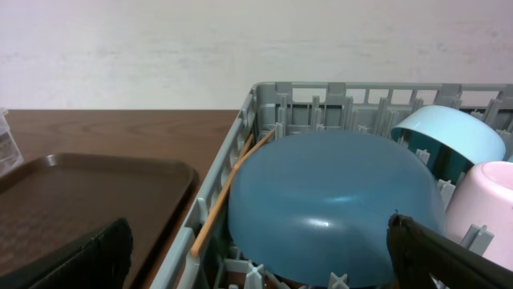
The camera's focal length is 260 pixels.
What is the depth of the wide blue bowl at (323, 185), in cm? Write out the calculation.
True span: about 17.2 cm
Edges: (228, 209), (442, 209)
Apparent span = 442 - 228 = 214 px
Depth = focal length * true span / apparent span = 260 * 17.2 / 214 = 20.9 cm
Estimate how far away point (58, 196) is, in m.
0.375
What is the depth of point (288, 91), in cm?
47.7
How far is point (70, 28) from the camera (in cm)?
57.2
